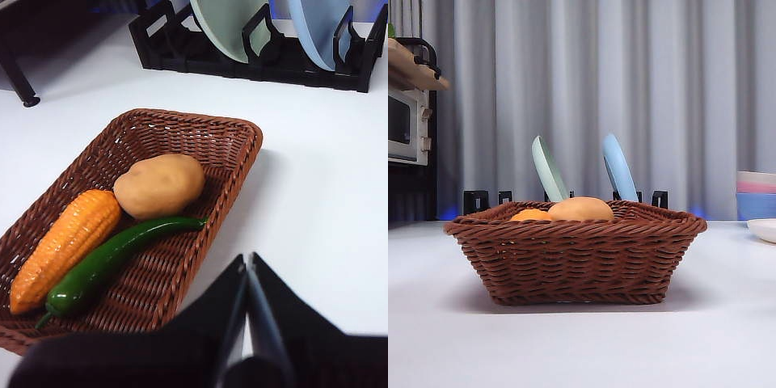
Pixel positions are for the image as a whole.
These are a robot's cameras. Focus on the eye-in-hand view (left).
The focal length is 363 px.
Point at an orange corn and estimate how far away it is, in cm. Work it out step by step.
Location: (66, 246)
Endpoints: (44, 236), (74, 264)
Size in the image = sqrt((74 - 44)^2 + (264 - 236)^2) = 41 px
True size ≈ 3.9 cm
Distance = focal length * true size / size in the image = 363 * 3.9 / 41 = 34.5 cm
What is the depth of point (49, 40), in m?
0.830
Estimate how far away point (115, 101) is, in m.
0.614
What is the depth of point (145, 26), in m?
0.651
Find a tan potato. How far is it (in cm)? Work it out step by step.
Location: (158, 184)
Endpoints: (116, 199), (203, 174)
Size in the image = sqrt((203 - 116)^2 + (199 - 174)^2) = 91 px
True size ≈ 9.0 cm
Distance = focal length * true size / size in the image = 363 * 9.0 / 91 = 35.9 cm
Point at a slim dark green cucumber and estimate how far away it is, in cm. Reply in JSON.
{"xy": [116, 260], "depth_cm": 33.7}
